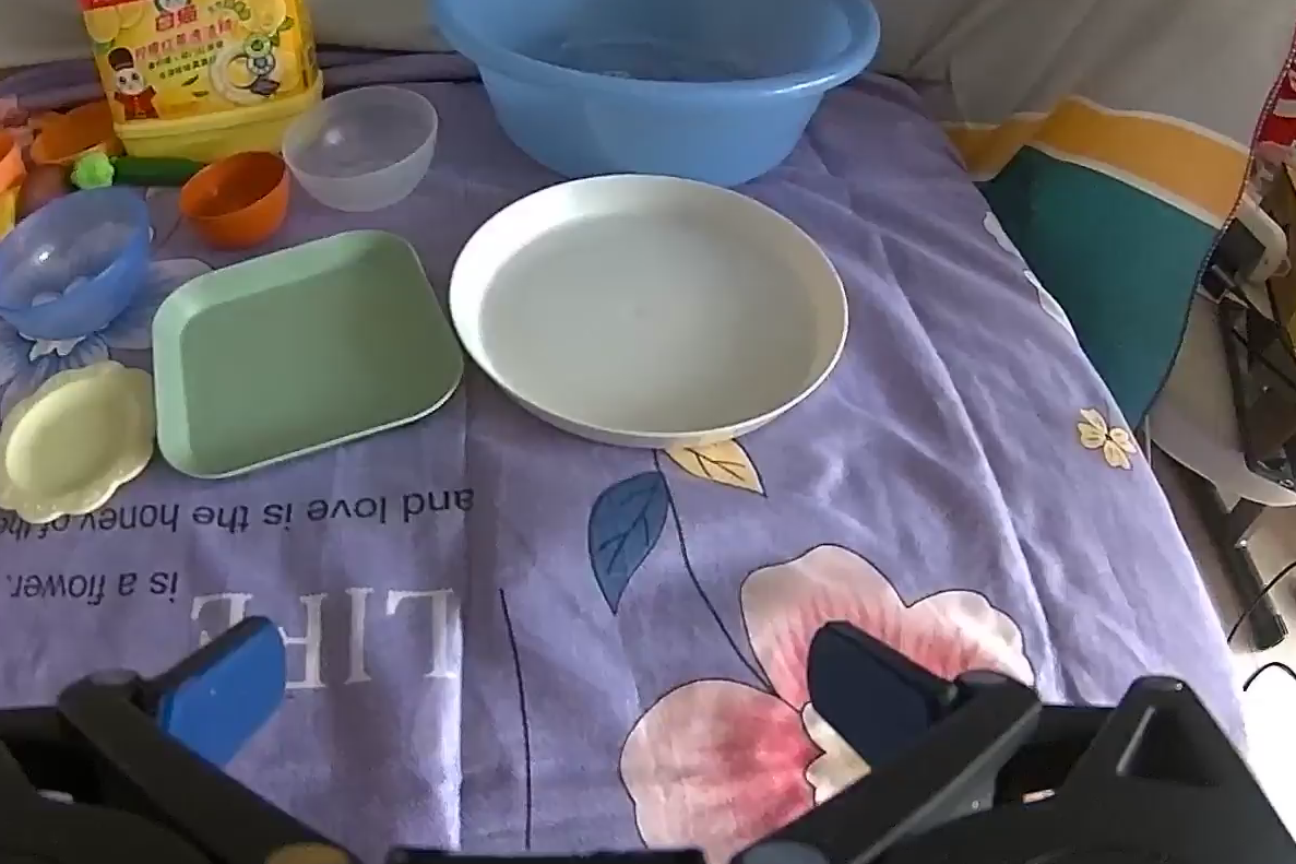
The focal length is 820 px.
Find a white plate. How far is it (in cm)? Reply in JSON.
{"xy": [637, 308], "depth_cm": 39.5}
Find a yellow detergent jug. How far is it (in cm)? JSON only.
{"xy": [194, 12], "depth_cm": 41.6}
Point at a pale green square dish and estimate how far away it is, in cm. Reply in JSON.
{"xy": [322, 343], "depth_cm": 38.4}
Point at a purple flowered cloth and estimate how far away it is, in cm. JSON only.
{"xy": [546, 638], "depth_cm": 28.5}
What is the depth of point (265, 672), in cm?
11.5
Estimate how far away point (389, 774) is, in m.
0.25
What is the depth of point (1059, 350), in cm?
38.2
